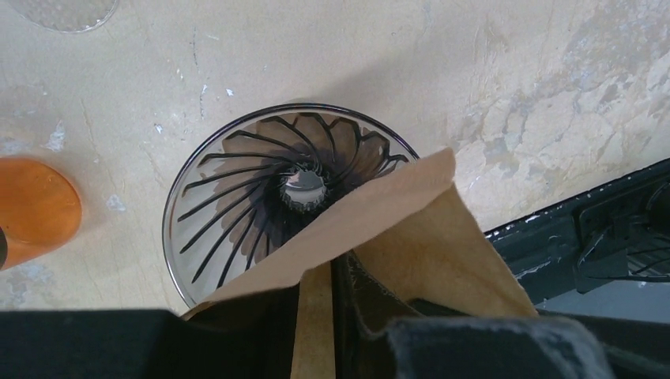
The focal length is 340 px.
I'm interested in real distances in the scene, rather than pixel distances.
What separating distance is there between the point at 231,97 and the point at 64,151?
0.510 feet

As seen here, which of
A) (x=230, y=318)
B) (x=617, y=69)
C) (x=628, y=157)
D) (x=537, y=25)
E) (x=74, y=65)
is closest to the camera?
(x=230, y=318)

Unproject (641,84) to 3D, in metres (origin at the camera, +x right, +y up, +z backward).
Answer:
(0.305, 0.110, -0.339)

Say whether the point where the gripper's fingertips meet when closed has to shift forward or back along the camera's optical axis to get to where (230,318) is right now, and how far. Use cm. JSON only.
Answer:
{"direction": "back", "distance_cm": 7.7}

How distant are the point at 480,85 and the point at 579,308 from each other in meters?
0.304

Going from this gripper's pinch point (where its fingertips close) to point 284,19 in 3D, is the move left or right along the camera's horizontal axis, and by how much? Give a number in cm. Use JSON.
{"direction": "left", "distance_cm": 3.9}

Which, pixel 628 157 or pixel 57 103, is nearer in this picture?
pixel 57 103

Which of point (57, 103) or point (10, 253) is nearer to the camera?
point (10, 253)

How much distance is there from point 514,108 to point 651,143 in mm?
168

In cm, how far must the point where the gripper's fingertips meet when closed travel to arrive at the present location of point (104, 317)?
11.7

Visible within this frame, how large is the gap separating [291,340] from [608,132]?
1.327 ft

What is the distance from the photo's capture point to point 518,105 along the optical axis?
1.089 feet

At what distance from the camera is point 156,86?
290 millimetres

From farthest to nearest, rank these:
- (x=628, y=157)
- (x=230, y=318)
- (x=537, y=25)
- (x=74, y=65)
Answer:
(x=628, y=157) > (x=537, y=25) > (x=74, y=65) > (x=230, y=318)

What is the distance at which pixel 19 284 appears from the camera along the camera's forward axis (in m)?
0.330

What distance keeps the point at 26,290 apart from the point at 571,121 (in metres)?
0.573

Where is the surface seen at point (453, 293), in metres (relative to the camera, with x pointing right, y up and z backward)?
(0.035, -0.031, -0.105)

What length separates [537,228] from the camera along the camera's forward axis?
0.375 metres

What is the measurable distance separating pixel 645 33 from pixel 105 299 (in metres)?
0.598

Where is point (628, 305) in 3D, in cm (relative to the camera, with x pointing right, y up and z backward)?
(35.9, -14.1, -41.9)

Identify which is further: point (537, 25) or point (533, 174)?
point (533, 174)

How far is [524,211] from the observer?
1.214ft

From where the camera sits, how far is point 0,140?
0.289 meters

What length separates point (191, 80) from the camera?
292 millimetres

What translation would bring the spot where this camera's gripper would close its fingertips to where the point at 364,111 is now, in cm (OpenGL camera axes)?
(3.1, 10.0, -16.9)

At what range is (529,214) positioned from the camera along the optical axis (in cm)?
37.2

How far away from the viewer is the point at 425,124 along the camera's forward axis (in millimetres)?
327
